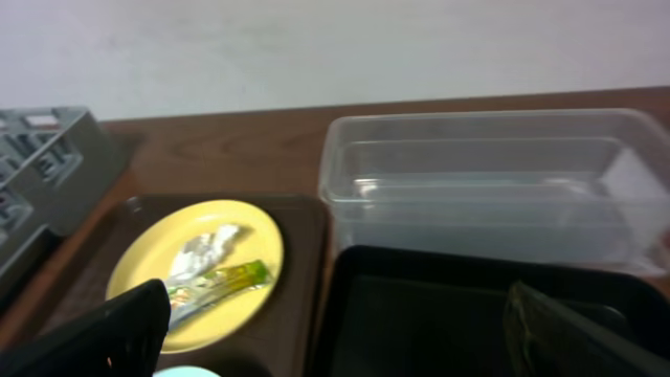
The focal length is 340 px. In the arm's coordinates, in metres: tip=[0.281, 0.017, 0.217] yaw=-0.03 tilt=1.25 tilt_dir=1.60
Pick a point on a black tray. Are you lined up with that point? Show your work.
Black tray: at (420, 313)
Where the gripper would land if lowered vertically: below the image
Error right in the image ≈ 0.049 m
Error up in the image ≈ 0.108 m
Image right, in the arm's axes = (cos(yaw), sin(yaw)) = (cos(-0.03), sin(-0.03)) = (1.000, -0.030)
Image up, in the arm's axes = (-sin(yaw), cos(yaw)) = (0.030, 1.000)
Move = error right · image right + error up · image up = 0.049 · (1.000, -0.030) + 0.108 · (0.030, 1.000) = (0.052, 0.107) m
Goal = tip + move = (0.281, 0.017) + (0.052, 0.107) = (0.333, 0.124) m
Length of the move = √(0.052² + 0.107²) = 0.119 m
Lined up (within 0.02 m)? 0.119 ≥ 0.02, so no
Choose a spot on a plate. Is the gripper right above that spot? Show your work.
Plate: at (262, 236)
Where the gripper would land if lowered vertically: below the image
Error right in the image ≈ -0.117 m
Error up in the image ≈ 0.206 m
Image right, in the arm's axes = (cos(yaw), sin(yaw)) = (cos(-0.03), sin(-0.03)) = (1.000, -0.030)
Image up, in the arm's axes = (-sin(yaw), cos(yaw)) = (0.030, 1.000)
Move = error right · image right + error up · image up = -0.117 · (1.000, -0.030) + 0.206 · (0.030, 1.000) = (-0.111, 0.210) m
Goal = tip + move = (0.281, 0.017) + (-0.111, 0.210) = (0.170, 0.227) m
Length of the move = √((-0.111)² + 0.210²) = 0.238 m
Lined up (within 0.02 m)? 0.238 ≥ 0.02, so no
